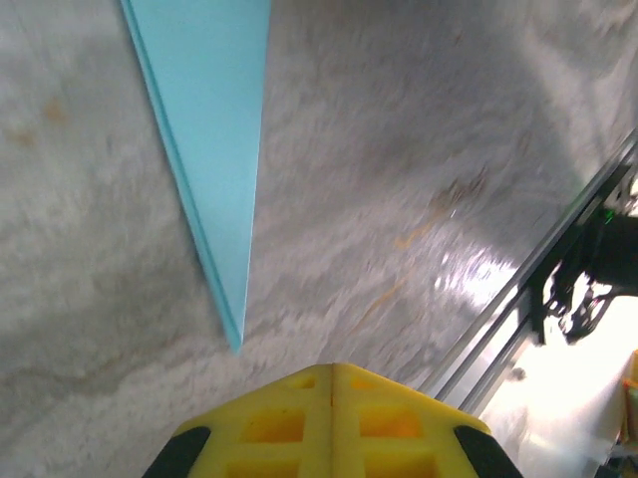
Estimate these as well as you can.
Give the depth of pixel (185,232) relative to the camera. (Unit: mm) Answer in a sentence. Pixel (185,232) sits 103mm from the camera.
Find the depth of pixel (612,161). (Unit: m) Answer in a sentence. Along the camera's viewing axis, pixel (612,161) is 0.347m out.
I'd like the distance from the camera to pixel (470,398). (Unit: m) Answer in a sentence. From where the picture was taken, pixel (470,398) is about 0.239m away.
